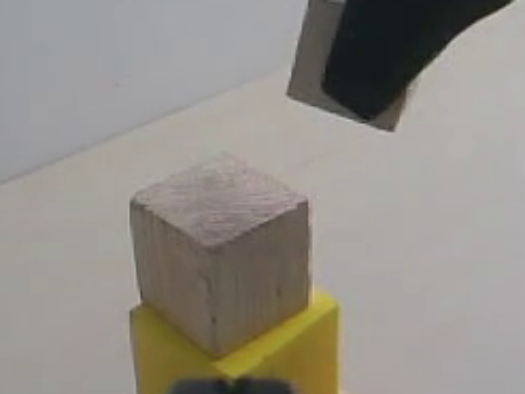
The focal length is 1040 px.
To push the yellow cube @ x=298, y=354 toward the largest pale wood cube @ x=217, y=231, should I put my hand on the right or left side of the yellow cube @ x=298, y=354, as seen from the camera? right
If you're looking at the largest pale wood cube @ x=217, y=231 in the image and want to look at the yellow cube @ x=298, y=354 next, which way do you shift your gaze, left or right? right
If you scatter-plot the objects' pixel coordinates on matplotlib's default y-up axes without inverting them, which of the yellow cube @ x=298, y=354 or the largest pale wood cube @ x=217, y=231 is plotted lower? the largest pale wood cube
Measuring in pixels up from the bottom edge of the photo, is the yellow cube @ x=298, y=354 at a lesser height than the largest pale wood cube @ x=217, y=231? yes
